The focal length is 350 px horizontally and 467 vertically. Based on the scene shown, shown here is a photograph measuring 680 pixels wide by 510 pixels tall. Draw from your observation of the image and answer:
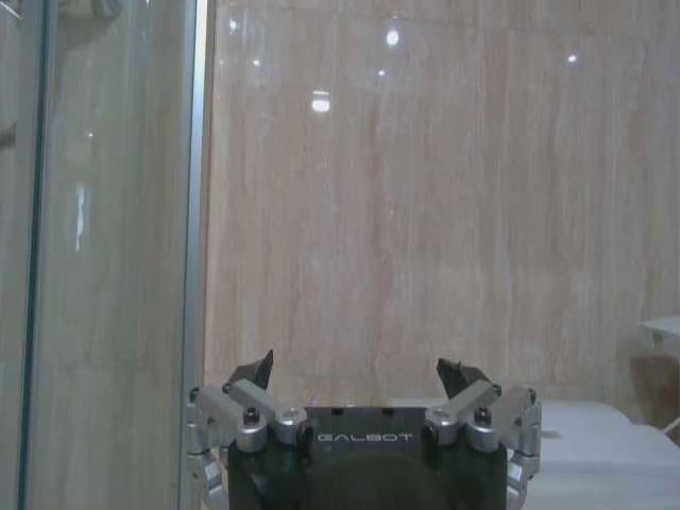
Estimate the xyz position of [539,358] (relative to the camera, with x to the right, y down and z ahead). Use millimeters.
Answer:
(428, 153, 750)

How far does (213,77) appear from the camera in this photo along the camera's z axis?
753mm

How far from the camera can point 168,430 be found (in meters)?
0.67

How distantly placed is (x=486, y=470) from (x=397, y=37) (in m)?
0.80

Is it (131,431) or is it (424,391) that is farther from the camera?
(424,391)

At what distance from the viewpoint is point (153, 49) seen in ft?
2.30

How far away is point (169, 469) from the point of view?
0.67 meters

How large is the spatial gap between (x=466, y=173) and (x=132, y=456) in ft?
2.54

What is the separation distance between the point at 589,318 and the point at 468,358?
0.28 metres

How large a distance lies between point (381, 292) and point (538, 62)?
1.751ft

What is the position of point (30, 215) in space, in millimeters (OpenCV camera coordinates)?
(-324, -39, 357)

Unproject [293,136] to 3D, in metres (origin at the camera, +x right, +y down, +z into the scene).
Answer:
(-0.109, -0.212, 0.762)

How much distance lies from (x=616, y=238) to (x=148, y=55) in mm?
1048

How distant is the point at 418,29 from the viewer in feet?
2.57

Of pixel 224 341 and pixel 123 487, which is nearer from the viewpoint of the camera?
pixel 123 487

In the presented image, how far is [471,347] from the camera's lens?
746 millimetres

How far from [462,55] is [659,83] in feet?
1.48

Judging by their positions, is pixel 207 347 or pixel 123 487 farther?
pixel 207 347

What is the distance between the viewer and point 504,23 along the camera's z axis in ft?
2.56

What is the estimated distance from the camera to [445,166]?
2.492 ft

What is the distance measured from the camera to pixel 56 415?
0.39 m
